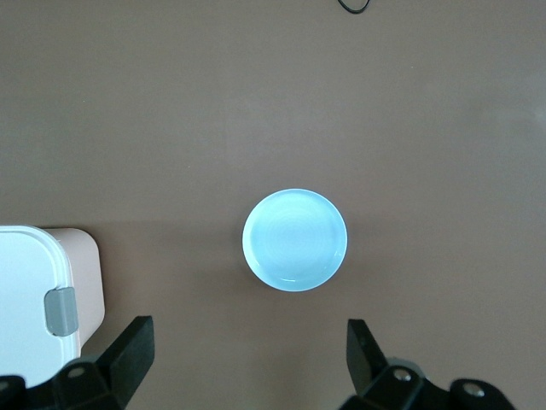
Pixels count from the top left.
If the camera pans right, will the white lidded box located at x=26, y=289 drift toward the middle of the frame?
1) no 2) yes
1
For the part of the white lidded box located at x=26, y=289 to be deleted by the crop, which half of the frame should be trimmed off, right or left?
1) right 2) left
2
